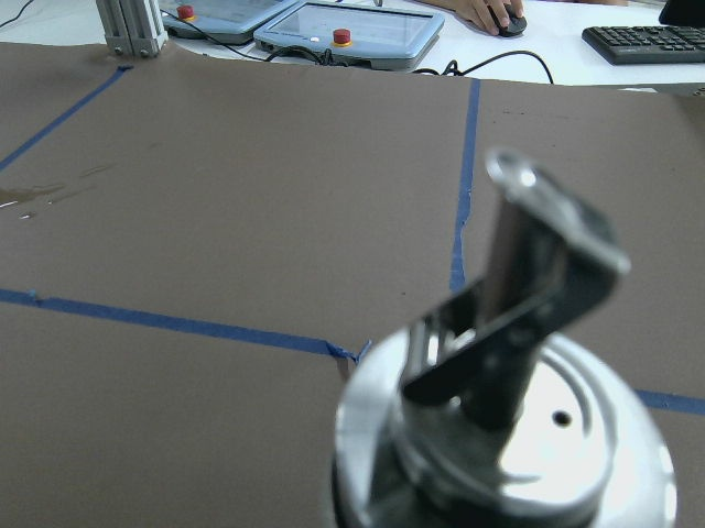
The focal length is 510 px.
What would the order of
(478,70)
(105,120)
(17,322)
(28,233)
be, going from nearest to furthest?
1. (17,322)
2. (28,233)
3. (105,120)
4. (478,70)

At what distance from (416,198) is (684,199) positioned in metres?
0.21

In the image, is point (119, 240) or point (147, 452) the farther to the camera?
point (119, 240)

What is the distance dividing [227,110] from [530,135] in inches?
11.80

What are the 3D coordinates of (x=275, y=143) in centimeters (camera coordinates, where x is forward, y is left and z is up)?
(47.1, 7.2, 11.0)

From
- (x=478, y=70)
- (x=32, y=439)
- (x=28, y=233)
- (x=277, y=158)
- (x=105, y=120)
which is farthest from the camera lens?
(x=478, y=70)

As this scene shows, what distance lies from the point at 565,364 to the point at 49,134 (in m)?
0.50

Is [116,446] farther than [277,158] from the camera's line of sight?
No

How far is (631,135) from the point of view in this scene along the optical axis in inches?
18.89

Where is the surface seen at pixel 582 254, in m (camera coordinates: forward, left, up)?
(0.115, -0.052, 0.002)

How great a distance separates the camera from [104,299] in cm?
32.6

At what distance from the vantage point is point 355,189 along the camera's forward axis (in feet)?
1.36

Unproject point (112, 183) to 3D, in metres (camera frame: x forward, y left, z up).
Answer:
(0.423, 0.200, 0.066)

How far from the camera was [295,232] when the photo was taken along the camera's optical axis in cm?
37.6

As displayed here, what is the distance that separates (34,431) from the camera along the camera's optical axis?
10.18 inches

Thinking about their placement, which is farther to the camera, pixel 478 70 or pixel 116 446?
pixel 478 70

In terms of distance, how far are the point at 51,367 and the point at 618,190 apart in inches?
16.66

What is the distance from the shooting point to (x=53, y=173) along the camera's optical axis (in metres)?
0.43

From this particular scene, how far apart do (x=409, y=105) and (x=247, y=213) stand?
23.1 cm

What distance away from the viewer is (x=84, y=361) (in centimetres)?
29.1

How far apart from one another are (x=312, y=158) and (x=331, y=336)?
0.657 ft

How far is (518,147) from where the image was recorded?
463 millimetres

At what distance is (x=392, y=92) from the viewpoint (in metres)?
0.55
